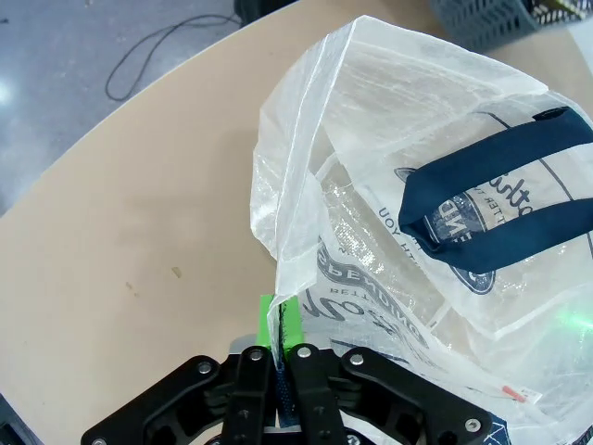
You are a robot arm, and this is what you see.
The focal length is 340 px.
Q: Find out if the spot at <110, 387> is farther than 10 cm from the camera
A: yes
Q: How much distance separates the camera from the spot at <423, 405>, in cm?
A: 7.9 cm
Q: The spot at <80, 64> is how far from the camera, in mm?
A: 1056 mm
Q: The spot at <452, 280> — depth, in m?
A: 0.278 m
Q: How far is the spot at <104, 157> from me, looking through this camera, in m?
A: 0.320 m
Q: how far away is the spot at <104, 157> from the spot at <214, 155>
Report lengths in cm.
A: 12.6 cm
